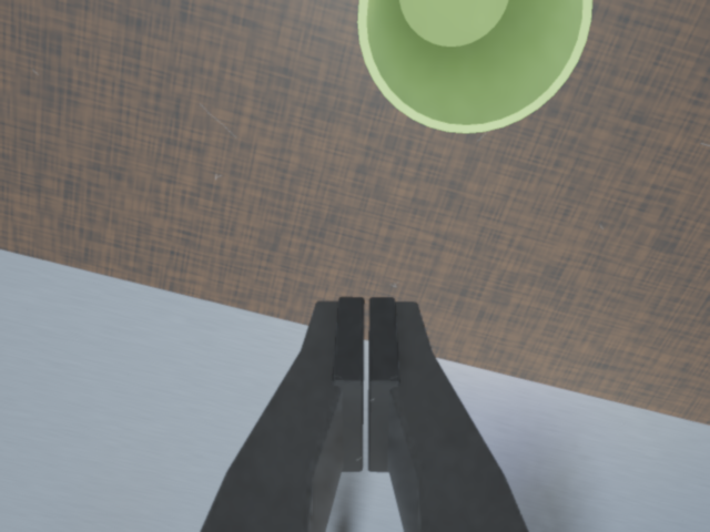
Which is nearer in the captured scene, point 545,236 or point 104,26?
point 104,26

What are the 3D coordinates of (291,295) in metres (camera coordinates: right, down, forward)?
(-0.038, 0.017, 0.398)

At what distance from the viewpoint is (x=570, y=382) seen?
421 millimetres

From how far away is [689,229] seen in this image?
36.6 centimetres

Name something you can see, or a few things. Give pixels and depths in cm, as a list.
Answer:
- cup [472, 57]: 30.6 cm

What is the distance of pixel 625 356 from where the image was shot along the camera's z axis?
0.41 metres

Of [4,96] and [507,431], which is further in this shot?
[507,431]

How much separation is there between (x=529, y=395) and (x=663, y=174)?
98.0 centimetres

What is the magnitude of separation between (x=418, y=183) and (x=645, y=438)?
1.15 m

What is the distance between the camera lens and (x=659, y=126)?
0.34 meters

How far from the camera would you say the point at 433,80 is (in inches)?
11.22

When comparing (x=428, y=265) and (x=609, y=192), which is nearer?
(x=609, y=192)

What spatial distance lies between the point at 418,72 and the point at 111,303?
1047mm

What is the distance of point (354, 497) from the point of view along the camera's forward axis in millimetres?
1429

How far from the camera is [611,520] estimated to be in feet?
4.69

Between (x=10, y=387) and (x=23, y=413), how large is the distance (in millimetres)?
69

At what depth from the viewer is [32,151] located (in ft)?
1.18

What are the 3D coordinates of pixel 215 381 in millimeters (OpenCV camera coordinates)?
(-266, 221, 1291)
